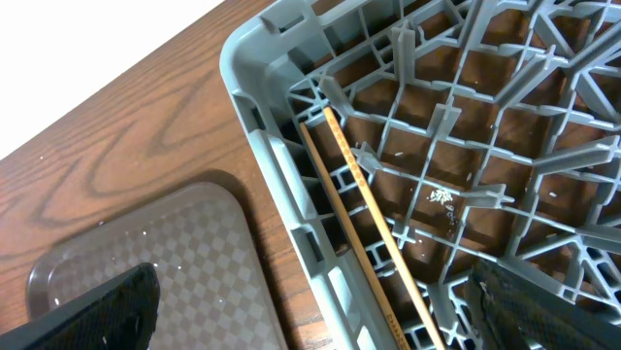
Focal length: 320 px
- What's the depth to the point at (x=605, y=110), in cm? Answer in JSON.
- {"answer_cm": 21.1}
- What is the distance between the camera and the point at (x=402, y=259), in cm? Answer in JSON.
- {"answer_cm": 23.7}
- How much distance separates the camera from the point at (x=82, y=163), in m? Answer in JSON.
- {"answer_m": 0.377}
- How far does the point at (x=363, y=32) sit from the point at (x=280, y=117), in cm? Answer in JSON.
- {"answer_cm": 9.9}
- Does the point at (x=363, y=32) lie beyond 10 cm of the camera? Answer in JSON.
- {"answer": true}
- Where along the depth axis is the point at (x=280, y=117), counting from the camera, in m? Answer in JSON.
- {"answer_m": 0.259}
